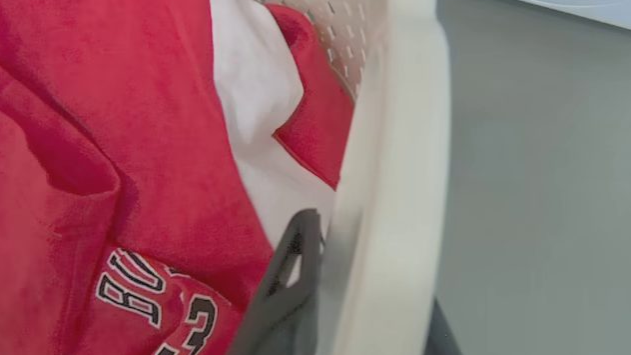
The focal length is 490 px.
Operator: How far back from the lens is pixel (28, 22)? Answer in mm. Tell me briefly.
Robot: Pixel (28, 22) appears at a camera distance of 176 mm.
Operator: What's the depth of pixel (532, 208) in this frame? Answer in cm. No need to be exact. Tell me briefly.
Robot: Relative to the camera, pixel (532, 208) sits at a depth of 29 cm.
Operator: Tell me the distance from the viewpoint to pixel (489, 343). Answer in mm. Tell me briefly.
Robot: Measured from the camera, pixel (489, 343) is 292 mm away.
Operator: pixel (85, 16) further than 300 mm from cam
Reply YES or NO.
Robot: NO
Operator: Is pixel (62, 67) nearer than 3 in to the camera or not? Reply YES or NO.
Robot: NO
